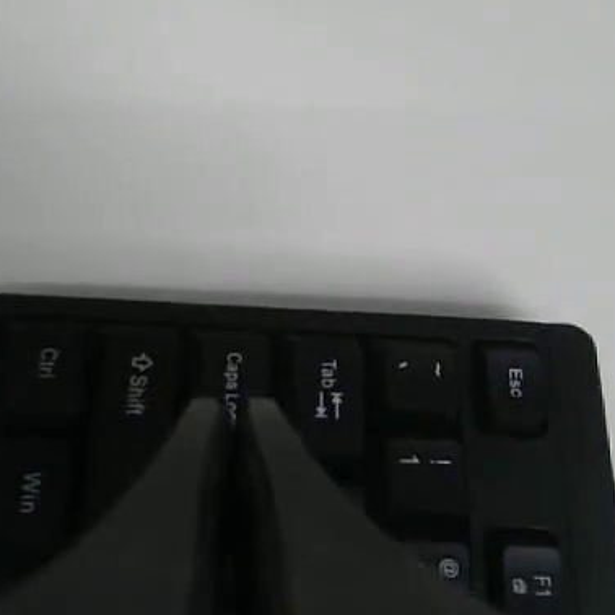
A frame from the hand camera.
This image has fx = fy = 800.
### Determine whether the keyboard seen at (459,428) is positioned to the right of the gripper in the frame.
yes

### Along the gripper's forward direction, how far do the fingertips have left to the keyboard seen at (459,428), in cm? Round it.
4 centimetres

